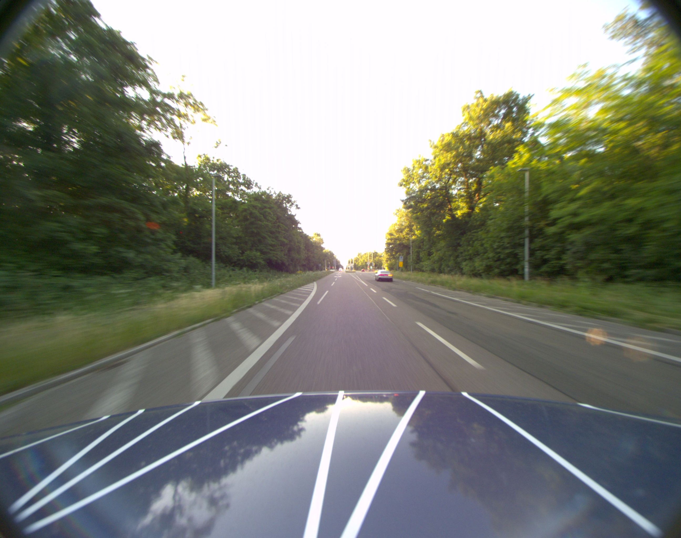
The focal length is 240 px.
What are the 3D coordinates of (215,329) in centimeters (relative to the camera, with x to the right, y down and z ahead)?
(-391, 178, 741)

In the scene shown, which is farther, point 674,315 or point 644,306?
point 644,306

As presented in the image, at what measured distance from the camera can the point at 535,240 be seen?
808 inches

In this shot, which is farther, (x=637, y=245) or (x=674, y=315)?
(x=637, y=245)

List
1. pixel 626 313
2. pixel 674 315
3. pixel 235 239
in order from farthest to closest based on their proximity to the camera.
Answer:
pixel 235 239 → pixel 626 313 → pixel 674 315

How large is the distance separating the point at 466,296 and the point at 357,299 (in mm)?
6905

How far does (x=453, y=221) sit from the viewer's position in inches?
1231

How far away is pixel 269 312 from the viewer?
999 centimetres

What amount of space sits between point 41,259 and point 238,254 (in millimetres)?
15027

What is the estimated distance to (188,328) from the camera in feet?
23.1

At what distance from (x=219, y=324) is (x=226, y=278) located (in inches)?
536

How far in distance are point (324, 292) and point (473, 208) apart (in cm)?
2727

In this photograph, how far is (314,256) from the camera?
77.4 meters

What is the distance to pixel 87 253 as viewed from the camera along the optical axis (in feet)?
34.1

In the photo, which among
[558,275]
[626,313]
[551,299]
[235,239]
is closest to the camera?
[626,313]

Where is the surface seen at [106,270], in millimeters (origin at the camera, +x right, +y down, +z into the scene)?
(-12175, -45, 12383)

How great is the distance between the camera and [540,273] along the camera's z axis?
56.4 ft

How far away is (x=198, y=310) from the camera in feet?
25.0

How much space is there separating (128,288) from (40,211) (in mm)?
4414

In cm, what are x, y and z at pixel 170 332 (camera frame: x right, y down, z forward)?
(-452, 160, 630)

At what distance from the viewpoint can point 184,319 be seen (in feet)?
23.4

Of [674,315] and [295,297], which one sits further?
[295,297]

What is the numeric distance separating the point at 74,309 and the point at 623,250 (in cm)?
2405
